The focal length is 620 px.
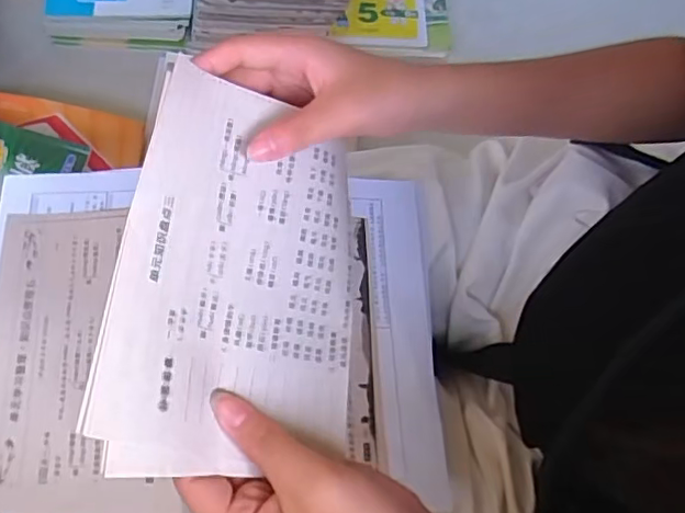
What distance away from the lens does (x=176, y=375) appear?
0.273 metres

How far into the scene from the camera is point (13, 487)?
35.9cm

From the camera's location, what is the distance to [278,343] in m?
0.312

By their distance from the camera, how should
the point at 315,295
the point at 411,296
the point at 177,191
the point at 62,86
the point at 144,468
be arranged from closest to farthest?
the point at 144,468 → the point at 177,191 → the point at 315,295 → the point at 411,296 → the point at 62,86

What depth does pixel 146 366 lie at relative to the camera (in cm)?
26.3

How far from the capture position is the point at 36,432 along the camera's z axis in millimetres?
368

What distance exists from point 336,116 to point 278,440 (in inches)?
6.16

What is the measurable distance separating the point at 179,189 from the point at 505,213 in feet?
0.899

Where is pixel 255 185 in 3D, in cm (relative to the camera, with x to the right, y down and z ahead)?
(-4.6, -3.8, 31.6)

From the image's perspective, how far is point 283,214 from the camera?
1.056 feet

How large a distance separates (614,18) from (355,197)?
1018mm

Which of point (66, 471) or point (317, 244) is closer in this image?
point (317, 244)

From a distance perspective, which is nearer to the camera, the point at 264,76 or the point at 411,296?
the point at 264,76

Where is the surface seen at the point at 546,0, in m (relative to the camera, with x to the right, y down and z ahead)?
(0.381, -0.490, 1.167)

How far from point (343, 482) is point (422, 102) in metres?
0.191

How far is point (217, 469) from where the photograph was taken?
285mm

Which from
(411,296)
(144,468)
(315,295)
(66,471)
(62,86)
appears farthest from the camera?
(62,86)

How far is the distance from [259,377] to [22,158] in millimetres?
528

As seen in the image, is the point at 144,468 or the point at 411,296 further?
the point at 411,296

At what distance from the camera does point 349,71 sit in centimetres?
31.4

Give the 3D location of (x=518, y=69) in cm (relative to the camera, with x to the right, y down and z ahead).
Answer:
(10.6, -11.6, 38.1)

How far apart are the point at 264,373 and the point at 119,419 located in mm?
77

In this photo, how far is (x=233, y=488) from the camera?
0.939ft
